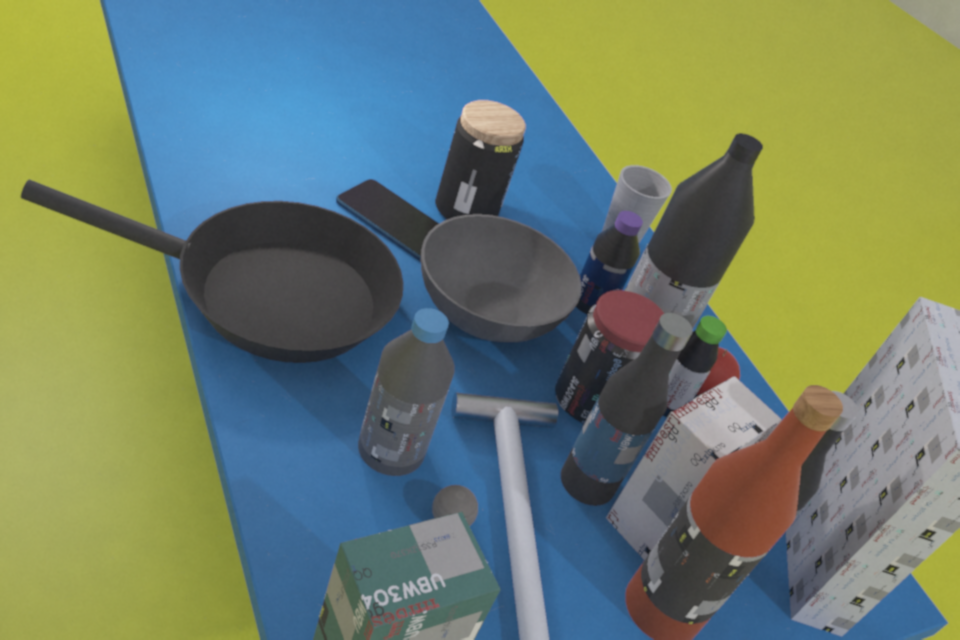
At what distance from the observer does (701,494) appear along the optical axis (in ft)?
2.454

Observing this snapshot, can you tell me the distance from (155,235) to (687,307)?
0.574 metres

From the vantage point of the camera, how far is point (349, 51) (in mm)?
1460

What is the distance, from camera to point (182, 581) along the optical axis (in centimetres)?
140.3

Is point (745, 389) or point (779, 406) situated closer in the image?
point (745, 389)

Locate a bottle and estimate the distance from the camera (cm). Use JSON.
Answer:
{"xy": [610, 260], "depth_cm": 108.7}

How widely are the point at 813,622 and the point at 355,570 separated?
502mm

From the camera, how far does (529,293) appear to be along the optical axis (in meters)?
1.127

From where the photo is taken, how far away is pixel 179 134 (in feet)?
3.918

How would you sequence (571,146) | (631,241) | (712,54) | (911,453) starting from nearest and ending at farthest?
(911,453) → (631,241) → (571,146) → (712,54)

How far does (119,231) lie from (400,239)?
0.330 m

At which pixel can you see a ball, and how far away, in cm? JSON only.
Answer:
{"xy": [455, 503], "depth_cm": 84.1}

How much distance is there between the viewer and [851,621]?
0.878 metres

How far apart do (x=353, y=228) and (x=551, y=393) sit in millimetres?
303

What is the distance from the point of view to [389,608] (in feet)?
1.999

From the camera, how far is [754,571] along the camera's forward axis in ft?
3.038

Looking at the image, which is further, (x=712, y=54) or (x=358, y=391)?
(x=712, y=54)

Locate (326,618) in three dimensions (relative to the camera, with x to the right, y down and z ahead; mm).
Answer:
(-115, 223, 688)

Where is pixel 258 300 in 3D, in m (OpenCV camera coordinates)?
(-0.243, -0.021, 1.012)
